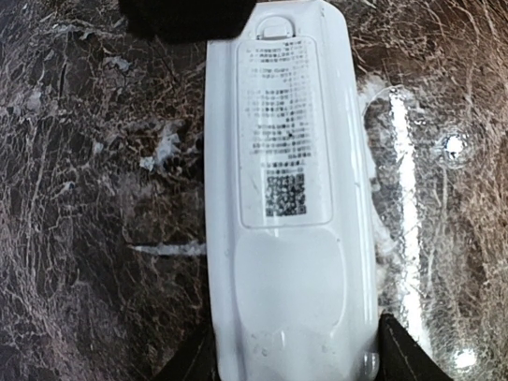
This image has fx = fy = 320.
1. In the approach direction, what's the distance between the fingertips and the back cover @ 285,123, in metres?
0.020 m
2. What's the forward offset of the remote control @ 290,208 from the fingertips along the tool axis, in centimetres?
0.8 cm
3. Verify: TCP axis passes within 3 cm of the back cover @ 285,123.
Nope
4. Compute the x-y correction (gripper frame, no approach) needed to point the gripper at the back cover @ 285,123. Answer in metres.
Left 0.004 m, up 0.062 m
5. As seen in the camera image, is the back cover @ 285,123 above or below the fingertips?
Above
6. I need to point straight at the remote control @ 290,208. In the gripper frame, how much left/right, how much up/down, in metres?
Left 0.003 m, up 0.042 m
